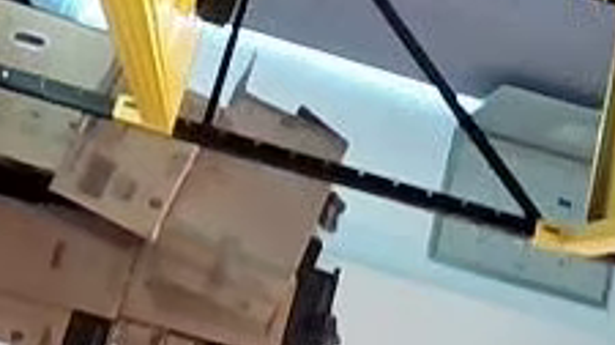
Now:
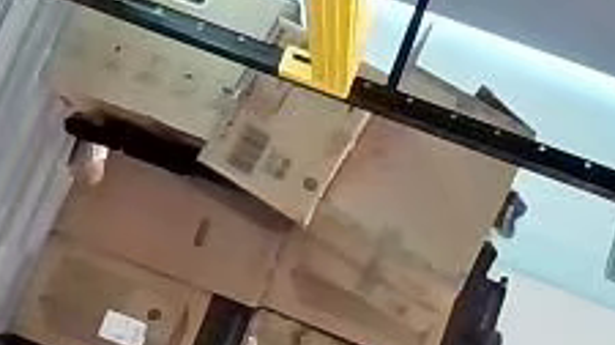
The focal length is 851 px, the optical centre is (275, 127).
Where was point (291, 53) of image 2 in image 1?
[122, 101]
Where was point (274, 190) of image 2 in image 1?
[122, 210]
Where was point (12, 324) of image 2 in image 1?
out of view
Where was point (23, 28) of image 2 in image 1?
out of view
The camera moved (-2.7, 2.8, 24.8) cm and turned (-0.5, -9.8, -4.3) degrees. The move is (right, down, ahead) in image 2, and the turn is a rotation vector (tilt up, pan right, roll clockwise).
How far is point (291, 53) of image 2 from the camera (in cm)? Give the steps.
In image 1: (122, 101)
Lens distortion: small
With the camera's turn undone = (122, 101) rotated by (0.5, 9.8, 4.3) degrees = (272, 88)
Parallax in y = 88 - 53 = 35 px
Pixels from centre = 88 - 127 = -39 px
Depth = (focal length · move down - pixels from centre · move ahead) / parallax = (851 · 2.8 - (-39) · 24.8) / 35 = (2382.8 - (-967.2)) / 35 = 3350 / 35 = 95.7 cm
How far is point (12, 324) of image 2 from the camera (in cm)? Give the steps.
In image 1: out of view, so can't triangulate
Estimated depth ≈ 203.1 cm
